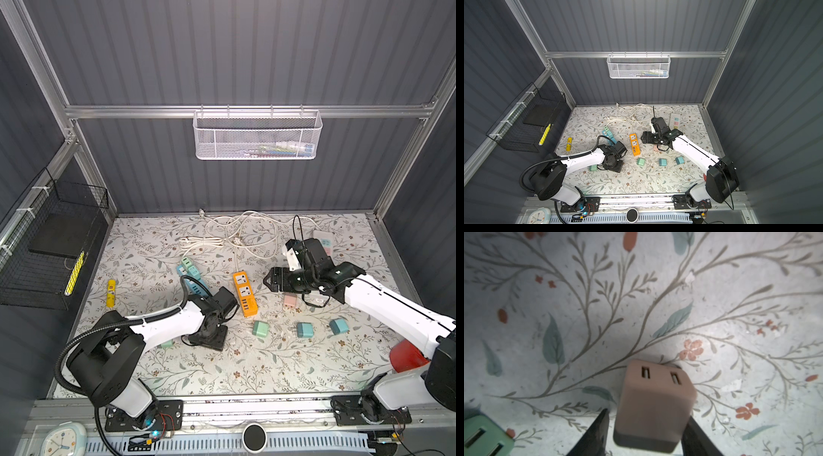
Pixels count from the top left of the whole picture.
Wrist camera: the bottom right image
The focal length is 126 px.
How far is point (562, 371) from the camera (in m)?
0.088
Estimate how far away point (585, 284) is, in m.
0.068
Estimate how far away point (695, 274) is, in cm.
6.6
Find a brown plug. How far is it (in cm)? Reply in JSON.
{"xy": [654, 406], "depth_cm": 6.6}
